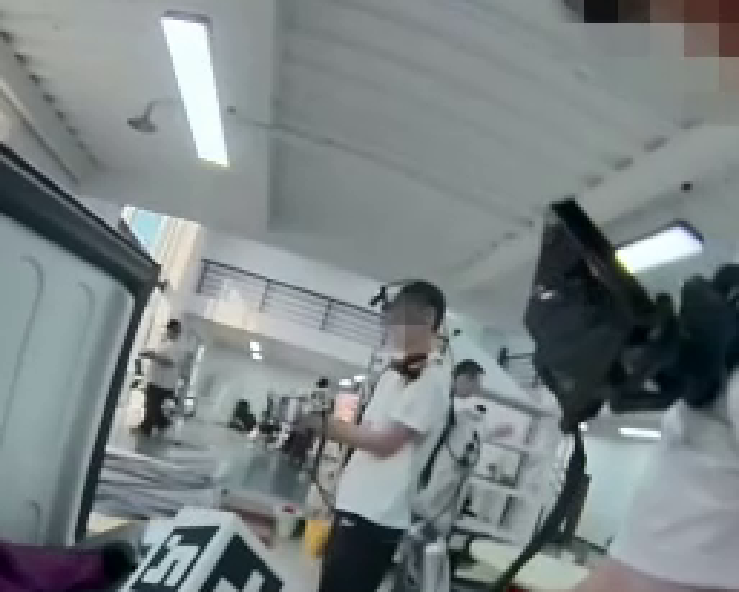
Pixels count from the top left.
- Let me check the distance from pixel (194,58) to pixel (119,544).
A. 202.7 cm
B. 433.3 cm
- A
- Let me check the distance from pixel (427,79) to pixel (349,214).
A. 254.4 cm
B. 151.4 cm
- B
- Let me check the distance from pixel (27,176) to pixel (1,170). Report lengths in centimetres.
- 1.8 cm.
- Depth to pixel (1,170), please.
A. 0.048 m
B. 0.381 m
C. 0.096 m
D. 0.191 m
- D
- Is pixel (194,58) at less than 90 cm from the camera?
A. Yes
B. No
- B
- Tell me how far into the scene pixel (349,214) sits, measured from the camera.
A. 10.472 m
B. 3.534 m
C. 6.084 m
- B
